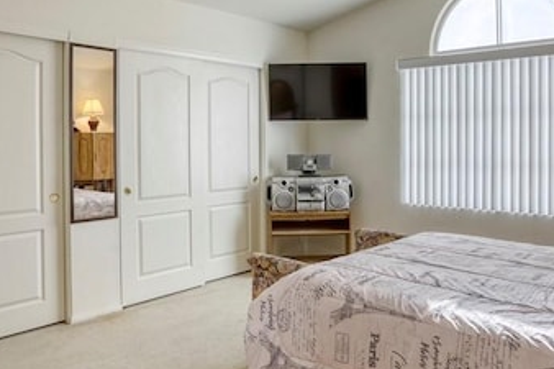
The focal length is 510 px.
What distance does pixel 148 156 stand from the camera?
13.7 feet

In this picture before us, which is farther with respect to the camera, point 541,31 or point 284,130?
point 284,130

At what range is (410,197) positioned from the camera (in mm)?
4532

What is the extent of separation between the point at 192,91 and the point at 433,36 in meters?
2.13

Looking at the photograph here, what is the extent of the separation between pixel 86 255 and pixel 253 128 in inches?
72.3

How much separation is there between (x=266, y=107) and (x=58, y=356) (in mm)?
2687

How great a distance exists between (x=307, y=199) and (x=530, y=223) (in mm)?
1919

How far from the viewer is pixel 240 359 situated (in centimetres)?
305

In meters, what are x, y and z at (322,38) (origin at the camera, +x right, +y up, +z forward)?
(0.47, 1.50, 5.09)

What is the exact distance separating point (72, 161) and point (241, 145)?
1546mm

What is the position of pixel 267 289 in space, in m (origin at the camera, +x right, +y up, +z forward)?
(-0.03, -0.51, 2.57)

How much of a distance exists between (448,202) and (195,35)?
2.60 m

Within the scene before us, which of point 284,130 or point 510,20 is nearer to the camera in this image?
point 510,20

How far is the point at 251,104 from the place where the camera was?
488cm

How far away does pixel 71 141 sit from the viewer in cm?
375

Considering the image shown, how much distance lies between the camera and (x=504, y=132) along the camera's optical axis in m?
3.89

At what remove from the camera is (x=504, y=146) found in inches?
153

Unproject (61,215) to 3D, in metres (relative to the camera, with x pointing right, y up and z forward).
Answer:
(-1.46, -0.20, 3.79)

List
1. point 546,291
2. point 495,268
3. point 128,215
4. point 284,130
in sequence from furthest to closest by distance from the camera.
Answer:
point 284,130 → point 128,215 → point 495,268 → point 546,291

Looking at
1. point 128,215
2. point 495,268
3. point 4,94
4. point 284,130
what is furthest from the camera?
point 284,130

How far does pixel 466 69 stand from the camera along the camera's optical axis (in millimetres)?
4042

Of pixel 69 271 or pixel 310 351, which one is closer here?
pixel 310 351

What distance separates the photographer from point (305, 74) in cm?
480
